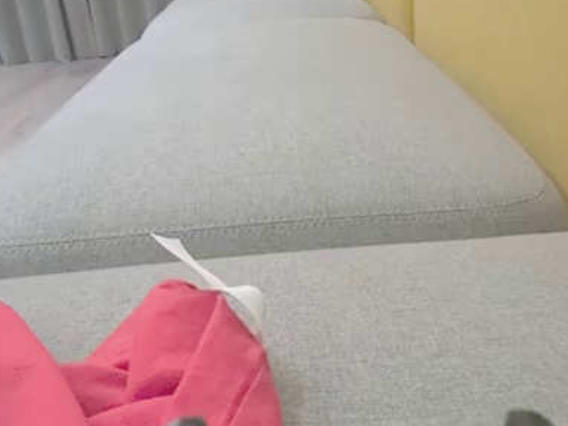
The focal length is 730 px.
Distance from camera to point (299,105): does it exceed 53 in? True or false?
False

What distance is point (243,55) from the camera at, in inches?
Roughly 44.6 in

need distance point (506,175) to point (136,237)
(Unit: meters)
Roughly 0.325 m

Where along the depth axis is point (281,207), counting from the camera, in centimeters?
Roughly 62.1 cm

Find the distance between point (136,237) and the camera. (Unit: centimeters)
Roughly 61.4 cm

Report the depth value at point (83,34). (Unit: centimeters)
Roughly 370.6 cm

